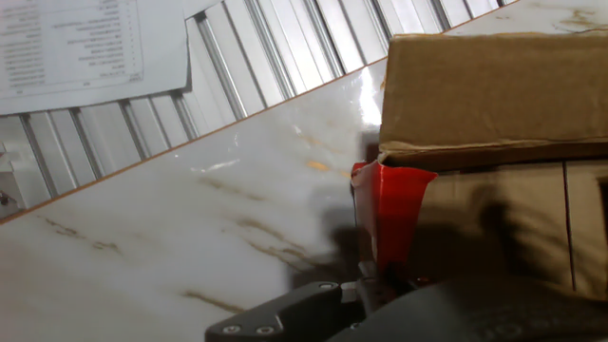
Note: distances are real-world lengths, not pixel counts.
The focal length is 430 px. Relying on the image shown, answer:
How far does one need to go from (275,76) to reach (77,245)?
22.5cm

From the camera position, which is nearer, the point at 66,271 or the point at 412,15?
the point at 412,15

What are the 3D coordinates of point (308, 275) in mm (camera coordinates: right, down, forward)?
(-2, 85, 357)

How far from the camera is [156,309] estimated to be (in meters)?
0.369

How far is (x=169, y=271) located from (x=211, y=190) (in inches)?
3.08

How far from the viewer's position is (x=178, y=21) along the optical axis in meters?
0.360

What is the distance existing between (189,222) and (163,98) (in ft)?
0.355

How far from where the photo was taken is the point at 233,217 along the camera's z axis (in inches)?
14.22

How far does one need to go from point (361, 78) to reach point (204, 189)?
160 millimetres

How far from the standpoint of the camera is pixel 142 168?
36.7 cm

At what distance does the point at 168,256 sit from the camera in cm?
36.7

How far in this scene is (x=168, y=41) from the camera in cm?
36.1

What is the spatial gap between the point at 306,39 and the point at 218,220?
168mm

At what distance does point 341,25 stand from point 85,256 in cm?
29.3

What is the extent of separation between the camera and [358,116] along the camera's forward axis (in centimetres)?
35.0

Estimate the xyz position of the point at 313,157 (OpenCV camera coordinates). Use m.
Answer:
(0.002, -0.013, 0.354)

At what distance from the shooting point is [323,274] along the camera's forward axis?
0.356 metres

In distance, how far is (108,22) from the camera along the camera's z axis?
14.39 inches

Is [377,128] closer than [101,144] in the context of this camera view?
Yes

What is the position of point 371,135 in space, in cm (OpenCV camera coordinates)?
(5.0, -3.1, 35.0)

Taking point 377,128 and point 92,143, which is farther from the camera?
point 92,143
